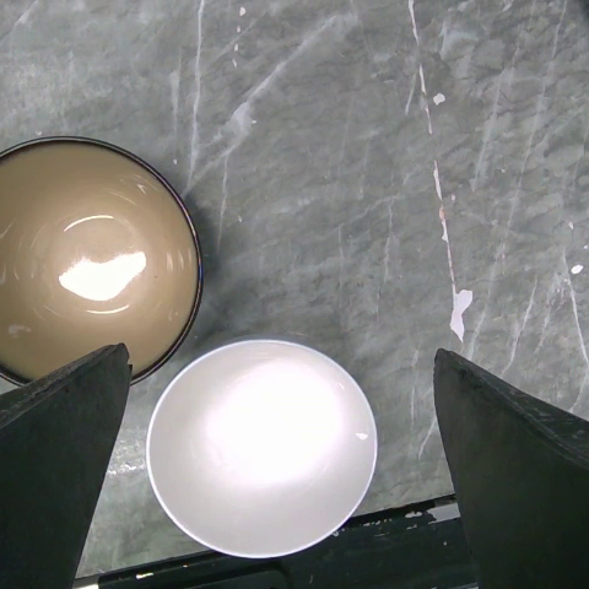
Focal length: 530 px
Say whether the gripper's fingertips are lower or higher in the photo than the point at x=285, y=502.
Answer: higher
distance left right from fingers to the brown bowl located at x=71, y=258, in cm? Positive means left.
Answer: +12.4
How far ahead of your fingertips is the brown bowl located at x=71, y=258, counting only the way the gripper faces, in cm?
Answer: 12.3
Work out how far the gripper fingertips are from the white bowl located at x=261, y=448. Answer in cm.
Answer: 18.6
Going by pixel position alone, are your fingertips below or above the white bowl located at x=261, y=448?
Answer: above
